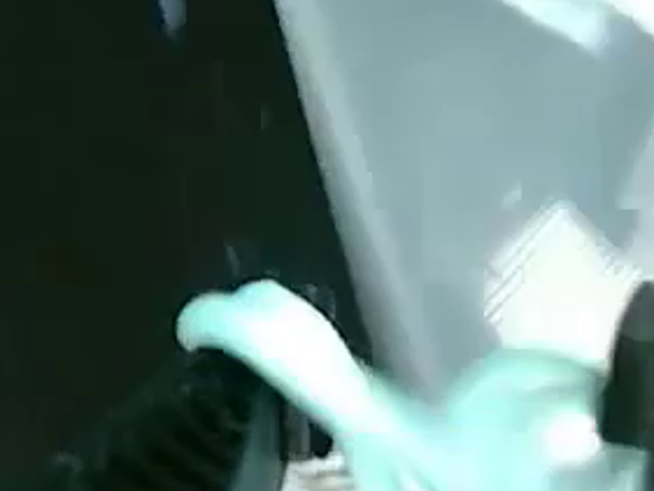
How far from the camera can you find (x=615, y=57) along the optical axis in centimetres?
20.1

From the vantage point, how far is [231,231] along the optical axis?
0.738 feet

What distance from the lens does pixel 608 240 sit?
0.718 ft

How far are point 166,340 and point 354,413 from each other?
0.393ft

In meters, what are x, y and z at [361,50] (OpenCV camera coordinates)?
(0.007, -0.039, 0.205)

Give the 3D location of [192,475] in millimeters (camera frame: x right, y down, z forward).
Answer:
(-13, 22, 105)

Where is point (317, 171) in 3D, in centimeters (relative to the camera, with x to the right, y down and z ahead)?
(-0.2, -1.5, 21.7)

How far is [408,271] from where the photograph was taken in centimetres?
22.6

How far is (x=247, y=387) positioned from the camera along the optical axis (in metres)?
0.119

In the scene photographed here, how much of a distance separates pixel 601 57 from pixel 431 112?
0.116 ft

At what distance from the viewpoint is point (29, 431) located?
252mm

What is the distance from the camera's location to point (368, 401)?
126 mm

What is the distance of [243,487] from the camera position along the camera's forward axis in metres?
0.108

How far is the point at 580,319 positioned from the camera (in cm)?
22.7
